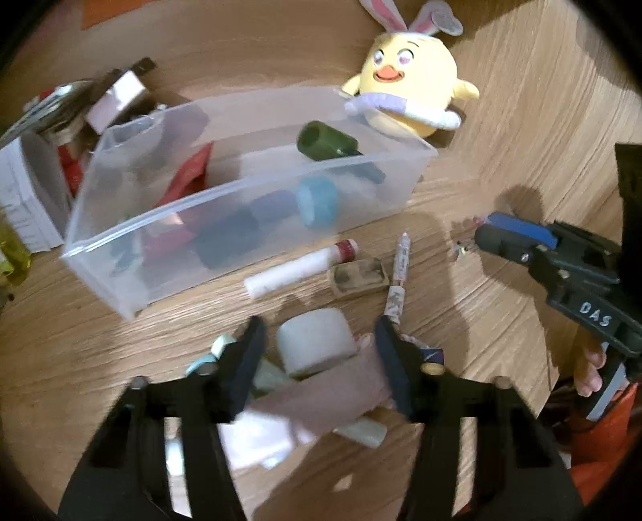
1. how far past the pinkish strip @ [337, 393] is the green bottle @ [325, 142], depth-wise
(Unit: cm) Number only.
12.2
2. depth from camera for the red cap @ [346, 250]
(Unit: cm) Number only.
17.6
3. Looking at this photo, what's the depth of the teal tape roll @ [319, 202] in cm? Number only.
15.6
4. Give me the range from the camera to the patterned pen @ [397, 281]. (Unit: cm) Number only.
16.7
